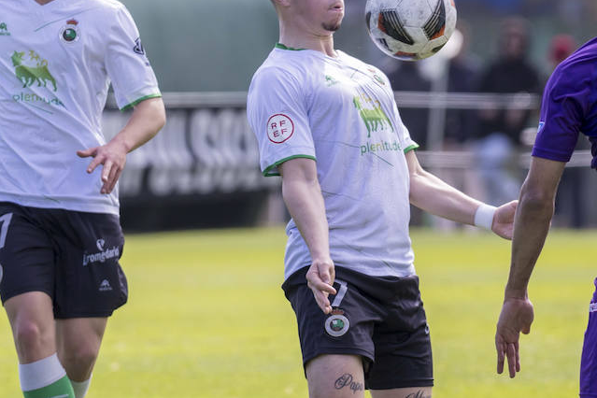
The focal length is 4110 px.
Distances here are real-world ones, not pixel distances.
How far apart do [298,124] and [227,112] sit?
35208 mm

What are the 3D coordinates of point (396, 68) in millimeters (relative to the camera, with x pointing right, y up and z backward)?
(1221, 1622, -51192)

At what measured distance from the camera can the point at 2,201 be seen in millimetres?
14168

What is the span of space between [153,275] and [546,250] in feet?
17.3

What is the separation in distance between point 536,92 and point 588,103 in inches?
1430

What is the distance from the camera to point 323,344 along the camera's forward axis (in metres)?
12.0

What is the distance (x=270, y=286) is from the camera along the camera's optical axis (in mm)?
34812

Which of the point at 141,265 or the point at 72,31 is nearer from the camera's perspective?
the point at 72,31

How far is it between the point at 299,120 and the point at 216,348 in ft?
45.4

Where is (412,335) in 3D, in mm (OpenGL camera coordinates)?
(346, -415, -12463)

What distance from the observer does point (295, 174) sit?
12.0 meters

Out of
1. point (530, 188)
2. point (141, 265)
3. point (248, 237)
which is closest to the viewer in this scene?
point (530, 188)

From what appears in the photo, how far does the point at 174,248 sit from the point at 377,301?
31573 mm

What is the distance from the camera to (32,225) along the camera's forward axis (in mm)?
14026

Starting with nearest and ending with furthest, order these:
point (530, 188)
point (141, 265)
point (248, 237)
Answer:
point (530, 188) < point (141, 265) < point (248, 237)

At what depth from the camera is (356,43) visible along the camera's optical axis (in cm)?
6827

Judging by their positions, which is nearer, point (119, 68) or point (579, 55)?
point (579, 55)

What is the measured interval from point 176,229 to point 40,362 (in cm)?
3475

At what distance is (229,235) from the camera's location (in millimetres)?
47415

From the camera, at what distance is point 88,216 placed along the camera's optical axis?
46.4 feet

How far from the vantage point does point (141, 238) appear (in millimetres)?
46457

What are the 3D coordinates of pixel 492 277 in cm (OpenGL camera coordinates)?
(170, -69, -3595)

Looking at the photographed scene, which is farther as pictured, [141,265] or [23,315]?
[141,265]
